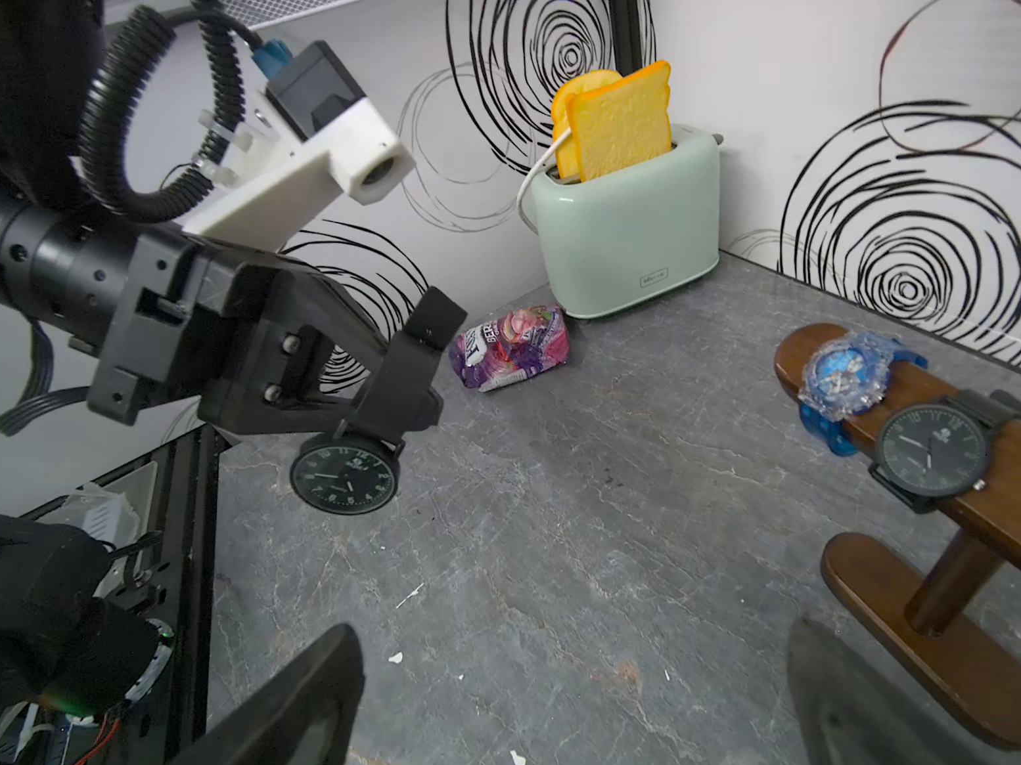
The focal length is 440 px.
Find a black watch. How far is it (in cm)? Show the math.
Location: (934, 438)
Endpoints: (899, 498), (982, 395)
Span in the image = √((982 − 899)² + (498 − 395)²) = 132 px
True span ≈ 5.7 cm
Depth = focal length × true span / span in the image = 440 × 5.7 / 132 = 19.0 cm
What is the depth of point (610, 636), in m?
0.313
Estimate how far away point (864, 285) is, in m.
0.531
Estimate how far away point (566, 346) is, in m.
0.519
